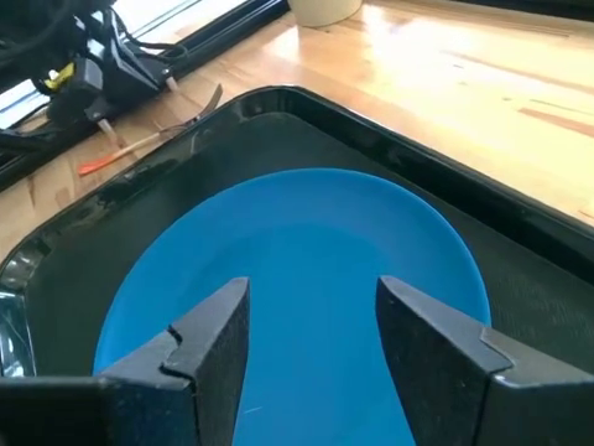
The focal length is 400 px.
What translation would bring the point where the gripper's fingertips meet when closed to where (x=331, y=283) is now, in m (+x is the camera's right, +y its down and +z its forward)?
(0.017, 0.021, 0.163)

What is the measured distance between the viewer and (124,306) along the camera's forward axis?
0.923 feet

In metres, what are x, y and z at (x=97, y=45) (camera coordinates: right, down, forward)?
(-0.187, -0.166, 0.367)

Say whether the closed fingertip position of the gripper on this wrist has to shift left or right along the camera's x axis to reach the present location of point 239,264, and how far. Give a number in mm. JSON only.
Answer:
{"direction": "left", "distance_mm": 49}

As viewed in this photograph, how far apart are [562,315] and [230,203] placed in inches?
9.14

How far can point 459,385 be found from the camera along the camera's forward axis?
0.223 feet

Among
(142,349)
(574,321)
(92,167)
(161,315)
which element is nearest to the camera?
(142,349)

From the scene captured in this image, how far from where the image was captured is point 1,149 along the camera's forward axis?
0.48m

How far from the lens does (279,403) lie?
0.755ft

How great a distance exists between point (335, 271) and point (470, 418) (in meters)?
0.21

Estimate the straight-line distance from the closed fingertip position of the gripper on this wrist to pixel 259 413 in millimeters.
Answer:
153

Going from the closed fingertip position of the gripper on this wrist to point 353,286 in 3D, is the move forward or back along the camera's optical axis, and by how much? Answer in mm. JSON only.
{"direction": "forward", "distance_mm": 156}

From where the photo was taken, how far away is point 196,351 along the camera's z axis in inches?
2.53

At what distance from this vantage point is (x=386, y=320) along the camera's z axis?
0.321 feet

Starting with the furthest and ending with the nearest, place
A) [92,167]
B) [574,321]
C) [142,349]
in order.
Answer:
[92,167]
[574,321]
[142,349]

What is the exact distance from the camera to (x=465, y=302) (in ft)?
0.74

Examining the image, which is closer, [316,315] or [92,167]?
[316,315]

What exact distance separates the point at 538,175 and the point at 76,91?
0.36 metres

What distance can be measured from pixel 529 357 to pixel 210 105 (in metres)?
0.47

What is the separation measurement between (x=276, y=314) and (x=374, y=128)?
0.588 feet

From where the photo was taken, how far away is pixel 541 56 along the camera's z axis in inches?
14.82

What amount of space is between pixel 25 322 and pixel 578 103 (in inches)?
19.24

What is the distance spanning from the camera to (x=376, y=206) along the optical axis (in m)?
0.29

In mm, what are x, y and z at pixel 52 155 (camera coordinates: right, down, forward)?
(-321, -88, 510)

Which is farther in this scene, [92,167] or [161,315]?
[92,167]

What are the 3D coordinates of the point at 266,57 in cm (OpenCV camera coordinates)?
(-4.0, -21.6, 52.6)

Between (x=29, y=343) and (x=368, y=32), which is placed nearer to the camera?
(x=29, y=343)
